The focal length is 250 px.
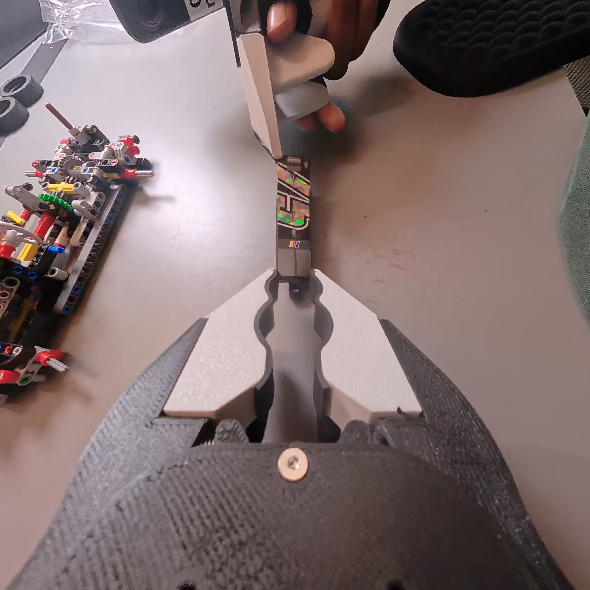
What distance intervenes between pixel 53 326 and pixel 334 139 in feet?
0.876

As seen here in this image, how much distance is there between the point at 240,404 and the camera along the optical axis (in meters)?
0.066

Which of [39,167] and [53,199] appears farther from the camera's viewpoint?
[39,167]

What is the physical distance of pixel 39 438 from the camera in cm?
15.9

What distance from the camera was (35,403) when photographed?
16.8cm

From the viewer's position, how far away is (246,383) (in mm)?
70

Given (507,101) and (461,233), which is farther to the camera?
(507,101)

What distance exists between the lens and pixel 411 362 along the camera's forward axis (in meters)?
0.078

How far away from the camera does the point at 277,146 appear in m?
0.155

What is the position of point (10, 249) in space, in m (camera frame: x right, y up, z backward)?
(-0.179, 0.028, -0.155)

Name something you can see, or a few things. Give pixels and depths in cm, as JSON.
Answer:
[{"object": "worktop", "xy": [431, 223], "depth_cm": 17.4}]

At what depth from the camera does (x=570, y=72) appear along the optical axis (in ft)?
0.662

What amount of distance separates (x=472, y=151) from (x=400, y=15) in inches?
7.97

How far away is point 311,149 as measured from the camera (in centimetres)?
21.5

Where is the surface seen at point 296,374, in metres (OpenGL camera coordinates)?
(0.001, -0.048, -0.151)

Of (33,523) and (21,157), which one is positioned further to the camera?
(21,157)

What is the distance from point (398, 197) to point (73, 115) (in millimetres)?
373

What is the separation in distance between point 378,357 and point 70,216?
0.258 m
